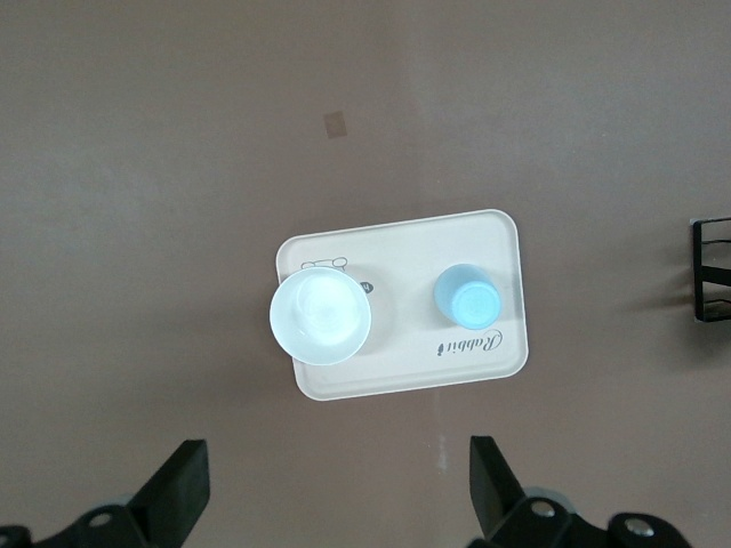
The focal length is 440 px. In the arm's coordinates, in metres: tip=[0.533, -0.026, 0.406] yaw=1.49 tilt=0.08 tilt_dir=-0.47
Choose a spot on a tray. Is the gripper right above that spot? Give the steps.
Tray: pixel (400, 244)
Where the gripper would land: (370, 275)
Error right in the image ≈ 0.038 m
Error up in the image ≈ 0.038 m
Image right, in the arm's axes = (cos(yaw), sin(yaw)) = (cos(1.49), sin(1.49)) = (0.081, 0.997)
Image up, in the arm's axes = (-sin(yaw), cos(yaw)) = (-0.997, 0.081)
Move = error right * image right + error up * image up = 0.038 * (0.081, 0.997) + 0.038 * (-0.997, 0.081) = (-0.035, 0.041) m
Target = tip + move = (0.533, -0.026) + (-0.035, 0.041) = (0.498, 0.015) m
Distance to move = sqrt((-0.035)^2 + 0.041^2) = 0.054 m
Lined up (within 0.02 m)? 0.054 >= 0.02, so no
